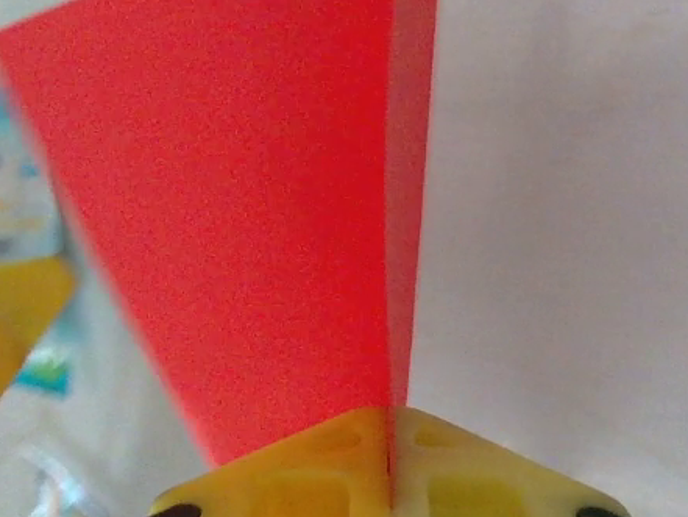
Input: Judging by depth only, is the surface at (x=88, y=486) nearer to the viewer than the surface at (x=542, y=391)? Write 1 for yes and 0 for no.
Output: 0
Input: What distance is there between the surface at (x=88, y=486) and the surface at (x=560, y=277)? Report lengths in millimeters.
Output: 318 mm.
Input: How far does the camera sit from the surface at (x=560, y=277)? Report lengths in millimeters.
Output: 173 mm.
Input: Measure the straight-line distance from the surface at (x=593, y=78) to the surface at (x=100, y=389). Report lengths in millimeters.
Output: 299 mm.
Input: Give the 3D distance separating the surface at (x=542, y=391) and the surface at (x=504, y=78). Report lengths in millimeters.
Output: 93 mm.
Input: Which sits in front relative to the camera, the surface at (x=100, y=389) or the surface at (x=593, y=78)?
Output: The surface at (x=593, y=78).
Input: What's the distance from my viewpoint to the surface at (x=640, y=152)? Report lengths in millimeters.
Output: 154 mm.
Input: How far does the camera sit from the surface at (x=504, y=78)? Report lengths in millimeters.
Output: 173 mm.
